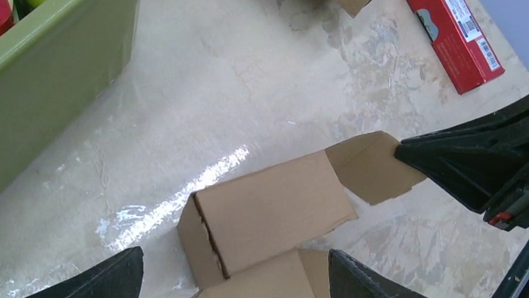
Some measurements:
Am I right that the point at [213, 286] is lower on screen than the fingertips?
Yes.
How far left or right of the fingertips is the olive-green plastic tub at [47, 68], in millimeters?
Something like 100mm left.
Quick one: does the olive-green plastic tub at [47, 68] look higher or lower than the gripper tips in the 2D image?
The olive-green plastic tub at [47, 68] is higher in the 2D image.
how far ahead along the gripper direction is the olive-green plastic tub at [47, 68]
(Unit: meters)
The olive-green plastic tub at [47, 68]: 0.090m.
